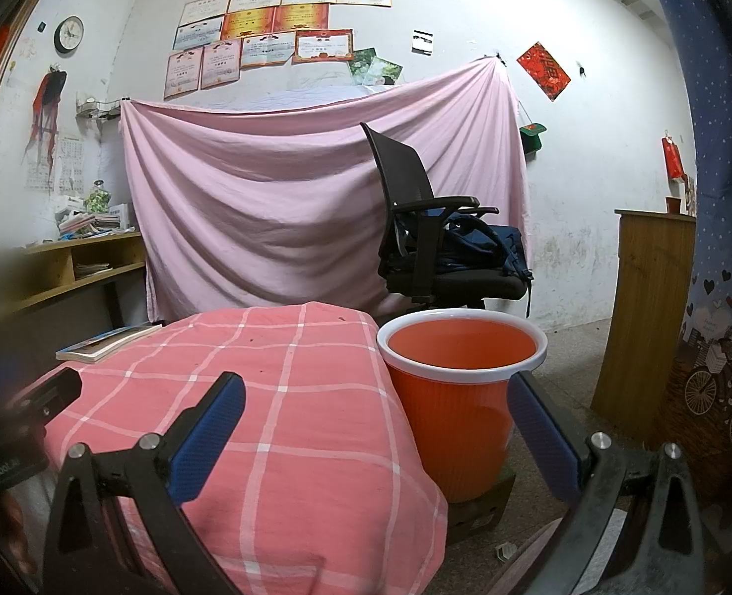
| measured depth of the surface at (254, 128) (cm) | 107.4 |
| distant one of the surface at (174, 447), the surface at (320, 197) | surface at (320, 197) |
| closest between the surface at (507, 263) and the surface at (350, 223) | surface at (507, 263) |
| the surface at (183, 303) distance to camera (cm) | 113.0 |
